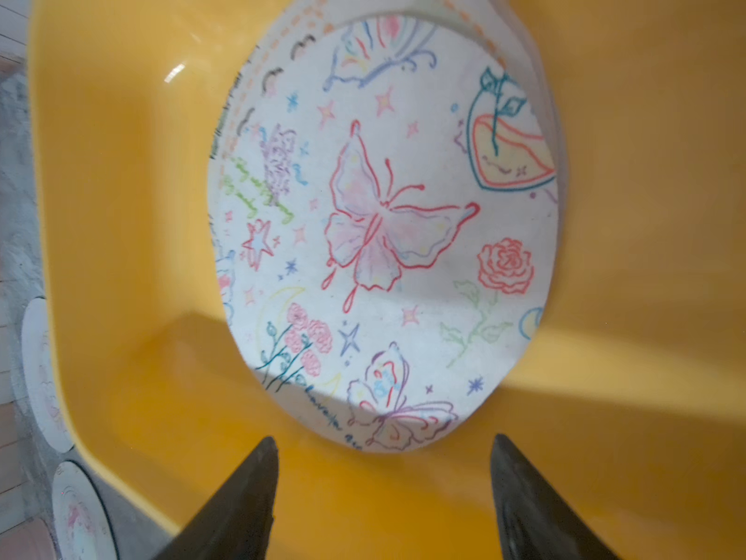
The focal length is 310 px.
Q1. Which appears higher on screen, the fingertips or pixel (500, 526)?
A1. The fingertips

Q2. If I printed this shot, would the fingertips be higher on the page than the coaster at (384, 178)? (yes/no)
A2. No

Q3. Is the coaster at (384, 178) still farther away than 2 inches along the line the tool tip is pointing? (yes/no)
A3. Yes

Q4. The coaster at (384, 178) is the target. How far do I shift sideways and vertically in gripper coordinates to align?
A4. Left: 0.1 inches / up: 2.5 inches

